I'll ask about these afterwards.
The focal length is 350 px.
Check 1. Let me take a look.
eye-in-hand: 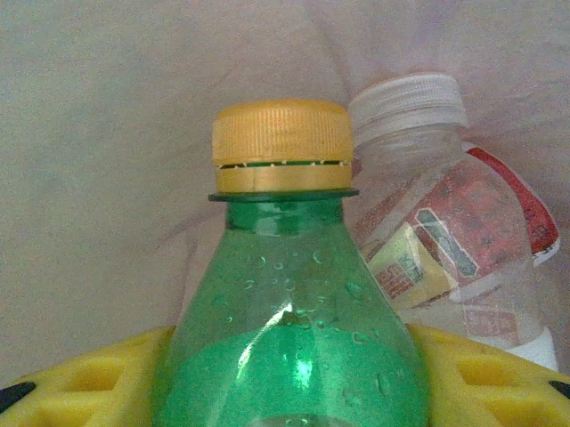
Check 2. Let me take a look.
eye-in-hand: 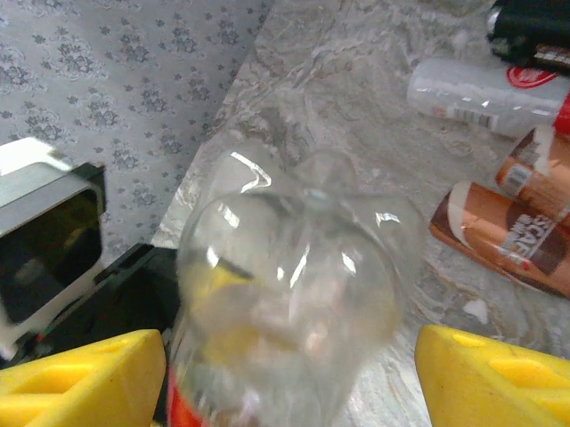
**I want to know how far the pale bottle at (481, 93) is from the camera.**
The pale bottle at (481, 93) sits about 0.304 meters away.

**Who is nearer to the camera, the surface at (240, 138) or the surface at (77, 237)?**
The nearer one is the surface at (77, 237).

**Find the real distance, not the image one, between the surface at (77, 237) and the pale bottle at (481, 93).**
Approximately 0.326 meters.

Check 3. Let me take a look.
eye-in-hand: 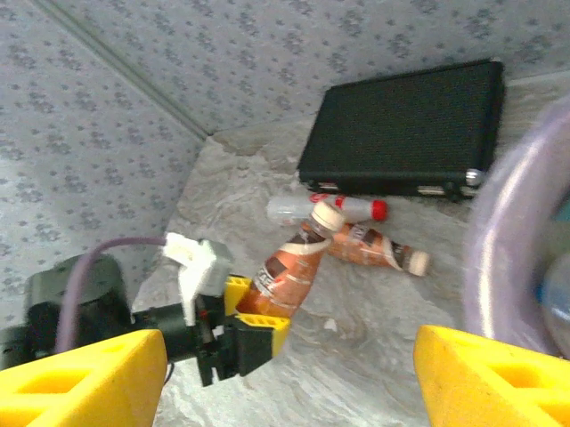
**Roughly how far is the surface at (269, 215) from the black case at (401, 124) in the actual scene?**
That's roughly 0.264 meters.

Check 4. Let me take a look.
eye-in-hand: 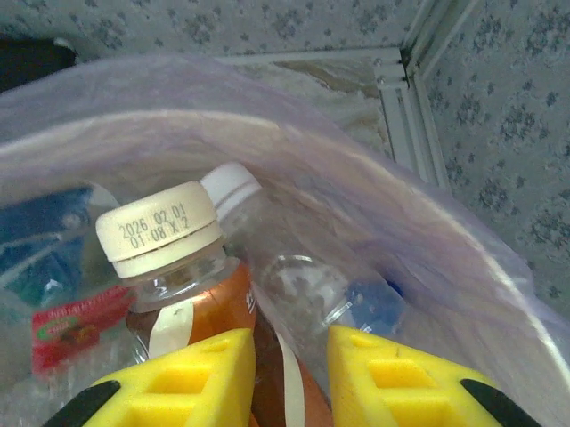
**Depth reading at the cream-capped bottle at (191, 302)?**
Looks like 0.094 meters.

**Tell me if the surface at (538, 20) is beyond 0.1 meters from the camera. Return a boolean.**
True

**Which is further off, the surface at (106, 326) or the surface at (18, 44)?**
The surface at (18, 44) is the more distant one.

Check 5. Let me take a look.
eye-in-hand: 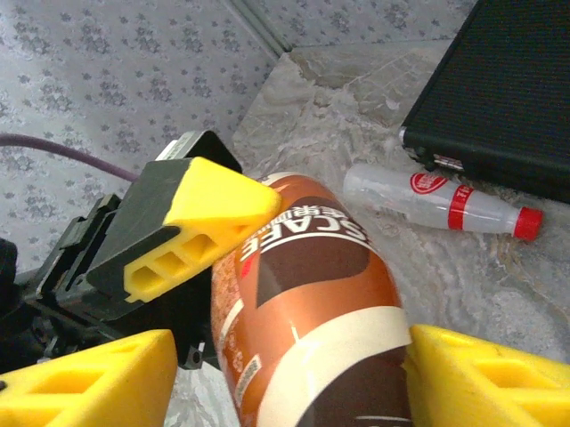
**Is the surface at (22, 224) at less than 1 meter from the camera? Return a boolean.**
True

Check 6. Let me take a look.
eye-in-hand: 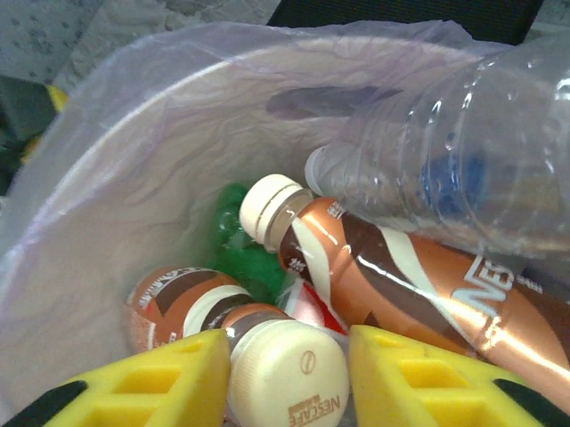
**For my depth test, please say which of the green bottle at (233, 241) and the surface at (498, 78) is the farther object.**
The green bottle at (233, 241), I'd say.

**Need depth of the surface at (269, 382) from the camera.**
The depth is 0.078 meters.

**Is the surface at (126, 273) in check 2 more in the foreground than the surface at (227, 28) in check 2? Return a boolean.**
True

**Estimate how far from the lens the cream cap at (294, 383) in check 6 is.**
Its depth is about 0.080 meters.

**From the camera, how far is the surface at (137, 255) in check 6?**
Approximately 0.210 meters.

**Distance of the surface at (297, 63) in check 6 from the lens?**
The camera is 0.150 meters from the surface at (297, 63) in check 6.

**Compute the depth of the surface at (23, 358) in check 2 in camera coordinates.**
Close to 0.133 meters.

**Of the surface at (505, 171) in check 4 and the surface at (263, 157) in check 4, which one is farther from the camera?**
The surface at (505, 171) in check 4 is more distant.

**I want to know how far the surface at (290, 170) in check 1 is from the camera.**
Somewhere near 0.070 meters.

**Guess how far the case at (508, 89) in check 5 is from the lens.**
Its depth is about 0.340 meters.

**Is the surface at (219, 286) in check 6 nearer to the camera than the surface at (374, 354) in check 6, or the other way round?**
Pretty sure it's the surface at (374, 354) in check 6.

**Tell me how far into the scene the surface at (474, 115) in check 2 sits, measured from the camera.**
It's roughly 0.315 meters from the lens.

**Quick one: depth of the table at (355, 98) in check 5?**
Roughly 0.559 meters.

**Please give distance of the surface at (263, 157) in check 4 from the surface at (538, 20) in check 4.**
Best guess: 0.348 meters.

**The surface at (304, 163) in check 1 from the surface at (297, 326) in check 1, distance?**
Estimated: 0.032 meters.

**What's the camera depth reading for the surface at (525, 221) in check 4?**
Around 0.362 meters.

